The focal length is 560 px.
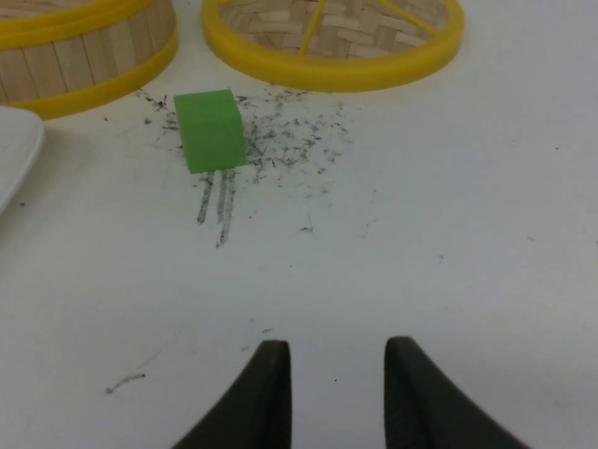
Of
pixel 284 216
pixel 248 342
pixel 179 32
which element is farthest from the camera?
pixel 179 32

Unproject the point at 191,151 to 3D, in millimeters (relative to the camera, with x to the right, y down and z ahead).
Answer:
(-63, -43, 336)

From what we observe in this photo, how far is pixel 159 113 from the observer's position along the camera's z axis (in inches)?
15.54

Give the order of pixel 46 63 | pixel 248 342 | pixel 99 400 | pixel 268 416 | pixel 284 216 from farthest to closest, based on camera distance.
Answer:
pixel 46 63 > pixel 284 216 > pixel 248 342 > pixel 99 400 > pixel 268 416

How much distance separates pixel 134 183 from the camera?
1.113ft

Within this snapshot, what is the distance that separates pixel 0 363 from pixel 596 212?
1.035 feet

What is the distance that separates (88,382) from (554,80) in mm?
389

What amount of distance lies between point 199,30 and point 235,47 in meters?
0.08

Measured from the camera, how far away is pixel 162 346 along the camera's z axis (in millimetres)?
254

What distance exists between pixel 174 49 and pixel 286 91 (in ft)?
0.34

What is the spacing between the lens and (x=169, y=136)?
1.233 ft

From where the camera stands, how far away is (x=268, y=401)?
8.9 cm

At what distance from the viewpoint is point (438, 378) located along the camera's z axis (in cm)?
9.6

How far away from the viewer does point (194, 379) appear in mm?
241

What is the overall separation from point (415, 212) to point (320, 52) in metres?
0.16

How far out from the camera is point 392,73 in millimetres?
417

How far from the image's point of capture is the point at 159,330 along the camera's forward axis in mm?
260

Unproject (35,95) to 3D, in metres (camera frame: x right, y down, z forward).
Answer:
(-0.171, -0.084, 0.376)

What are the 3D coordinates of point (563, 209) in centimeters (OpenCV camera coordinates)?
(15.3, -0.8, 32.3)

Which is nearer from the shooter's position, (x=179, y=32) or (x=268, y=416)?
(x=268, y=416)

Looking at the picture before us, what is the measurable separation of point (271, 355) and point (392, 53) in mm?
362

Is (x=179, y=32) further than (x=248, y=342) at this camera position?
Yes

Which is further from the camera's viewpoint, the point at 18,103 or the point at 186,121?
the point at 18,103
